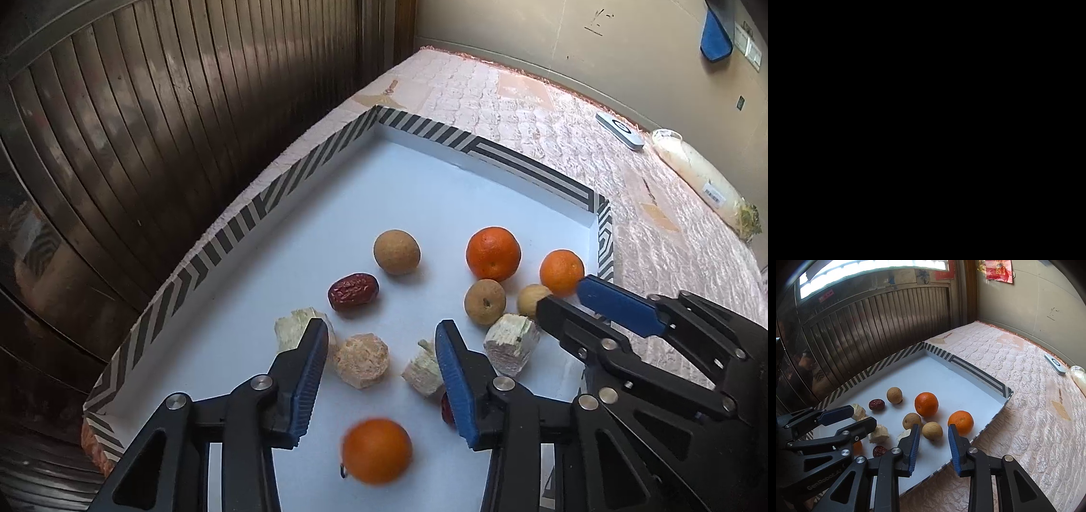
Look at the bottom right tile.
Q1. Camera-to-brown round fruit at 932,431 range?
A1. 132 mm

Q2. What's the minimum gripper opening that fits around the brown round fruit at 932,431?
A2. 25 mm

